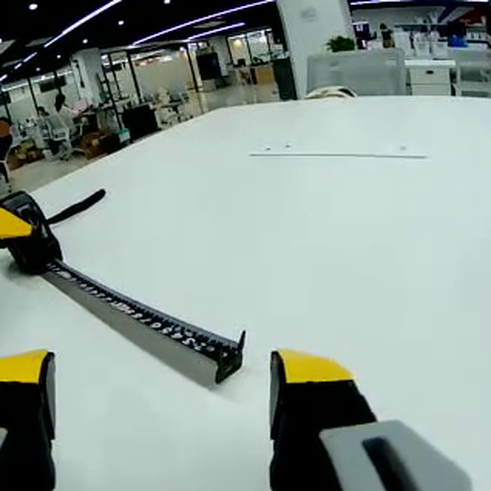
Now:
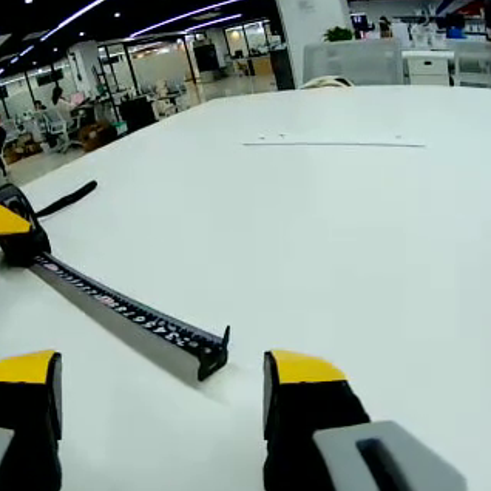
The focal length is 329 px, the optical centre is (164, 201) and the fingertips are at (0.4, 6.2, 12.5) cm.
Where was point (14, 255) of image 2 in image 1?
[25, 262]
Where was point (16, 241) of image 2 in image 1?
[24, 247]
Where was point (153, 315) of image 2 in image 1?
[169, 321]
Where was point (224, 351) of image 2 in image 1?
[239, 354]
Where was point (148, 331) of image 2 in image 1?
[166, 336]
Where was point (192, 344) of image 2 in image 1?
[209, 348]
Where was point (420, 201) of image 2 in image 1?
[423, 210]
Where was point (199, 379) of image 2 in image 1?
[216, 381]
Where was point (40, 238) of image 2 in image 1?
[52, 245]
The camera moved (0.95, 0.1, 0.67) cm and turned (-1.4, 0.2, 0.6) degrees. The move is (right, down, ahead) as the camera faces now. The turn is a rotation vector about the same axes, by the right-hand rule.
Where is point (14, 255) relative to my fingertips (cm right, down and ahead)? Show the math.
In image 1: (25, 262)
Lens distortion: too large to triangulate
Depth by eye ~ 32.9 cm
Right of the camera ~ -16.3 cm
Down from the camera ~ 5.9 cm
Offset = (right, down, depth) - fingertips = (-16.3, 5.9, 32.9) - (0.4, 6.2, 12.5) = (-16.7, -0.3, 20.4) cm
Between the fingers? no
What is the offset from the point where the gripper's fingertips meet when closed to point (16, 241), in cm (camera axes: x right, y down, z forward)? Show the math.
In image 1: (24, 247)
Lens distortion: too large to triangulate
Depth by eye ~ 31.8 cm
Right of the camera ~ -15.5 cm
Down from the camera ~ 4.2 cm
Offset = (right, down, depth) - fingertips = (-15.5, 4.2, 31.8) - (0.4, 6.2, 12.5) = (-15.9, -2.0, 19.3) cm
Between the fingers? no
